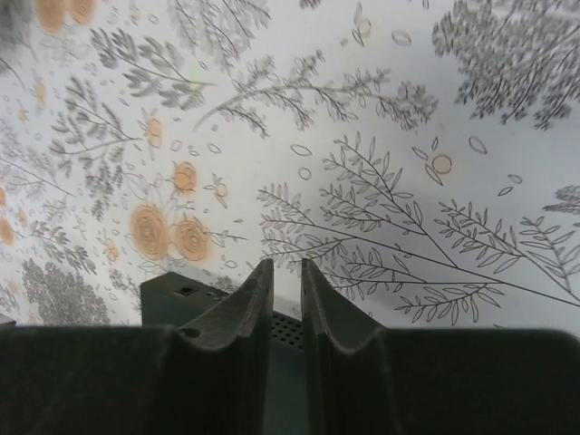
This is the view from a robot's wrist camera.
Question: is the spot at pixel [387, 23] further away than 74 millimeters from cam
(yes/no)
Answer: yes

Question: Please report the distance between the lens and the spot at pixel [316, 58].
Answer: 158 millimeters

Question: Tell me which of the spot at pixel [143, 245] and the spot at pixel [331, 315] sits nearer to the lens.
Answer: the spot at pixel [331, 315]

